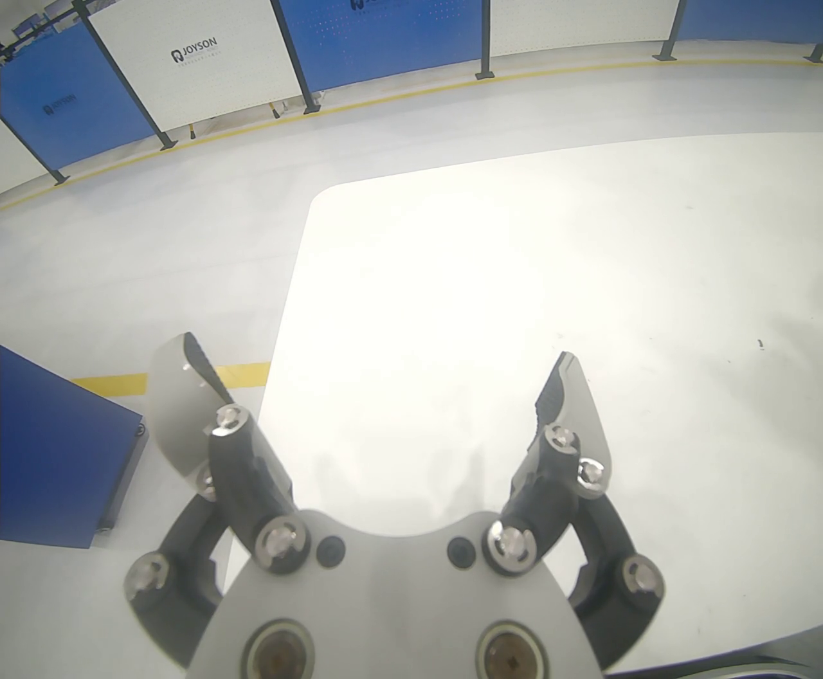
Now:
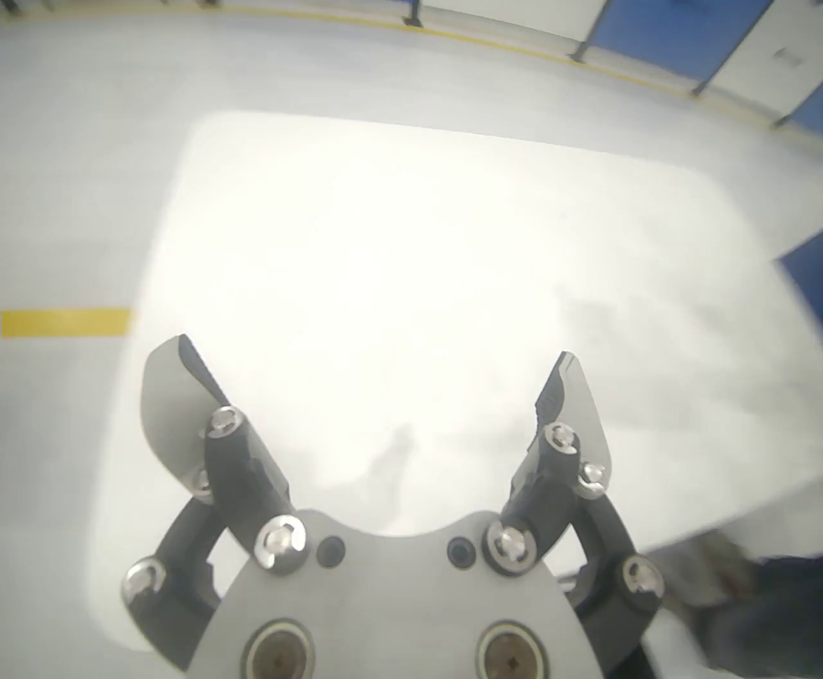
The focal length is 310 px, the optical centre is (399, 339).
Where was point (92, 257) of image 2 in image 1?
[241, 324]
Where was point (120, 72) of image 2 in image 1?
[254, 179]
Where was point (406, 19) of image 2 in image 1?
[478, 74]
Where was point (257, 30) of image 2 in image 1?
[352, 122]
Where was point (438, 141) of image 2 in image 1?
[528, 164]
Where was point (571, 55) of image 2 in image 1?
[656, 56]
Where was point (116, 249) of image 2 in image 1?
[258, 315]
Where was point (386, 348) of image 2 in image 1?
[497, 370]
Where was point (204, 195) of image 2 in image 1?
[322, 253]
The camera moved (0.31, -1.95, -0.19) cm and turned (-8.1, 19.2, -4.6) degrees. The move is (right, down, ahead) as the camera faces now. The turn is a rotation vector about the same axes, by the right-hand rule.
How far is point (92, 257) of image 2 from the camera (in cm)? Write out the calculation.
Match in image 1: (241, 324)
Lens distortion: too large to triangulate
Estimated depth ~ 104.8 cm
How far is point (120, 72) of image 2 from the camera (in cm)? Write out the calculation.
Match in image 1: (254, 179)
Lens distortion: too large to triangulate
Estimated depth ~ 152.8 cm
